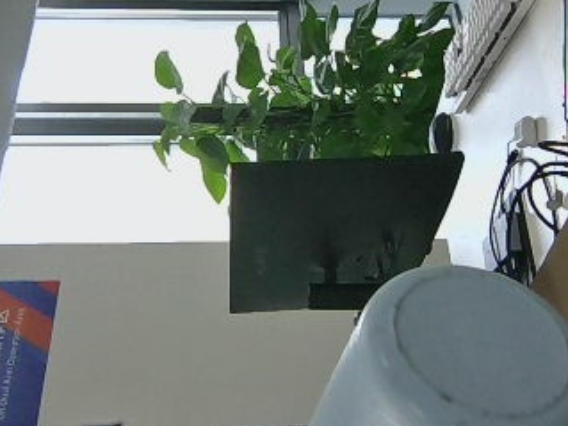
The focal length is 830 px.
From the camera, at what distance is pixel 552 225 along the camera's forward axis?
3.753 ft

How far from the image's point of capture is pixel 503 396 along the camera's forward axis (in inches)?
6.68

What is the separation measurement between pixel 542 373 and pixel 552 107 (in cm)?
103.0

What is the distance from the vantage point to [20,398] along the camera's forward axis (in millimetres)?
2654

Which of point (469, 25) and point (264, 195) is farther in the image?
point (469, 25)

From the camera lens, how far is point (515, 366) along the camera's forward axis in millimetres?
175

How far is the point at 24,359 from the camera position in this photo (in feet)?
8.957

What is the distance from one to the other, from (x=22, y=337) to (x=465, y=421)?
2781mm

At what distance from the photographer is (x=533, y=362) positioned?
0.177 metres

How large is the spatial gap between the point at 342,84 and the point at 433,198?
2.088 m

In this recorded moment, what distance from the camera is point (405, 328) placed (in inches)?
7.11

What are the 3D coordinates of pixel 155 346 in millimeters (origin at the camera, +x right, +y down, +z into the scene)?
(-418, 434, 2776)

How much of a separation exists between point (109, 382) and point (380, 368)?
2.632 meters

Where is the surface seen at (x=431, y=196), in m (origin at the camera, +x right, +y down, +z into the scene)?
(0.211, -0.023, 1.180)

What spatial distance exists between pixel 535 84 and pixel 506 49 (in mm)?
149

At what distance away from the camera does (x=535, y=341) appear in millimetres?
181

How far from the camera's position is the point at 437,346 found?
17.7 cm

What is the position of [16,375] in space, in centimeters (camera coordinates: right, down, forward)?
(-84.2, 50.8, 270.1)
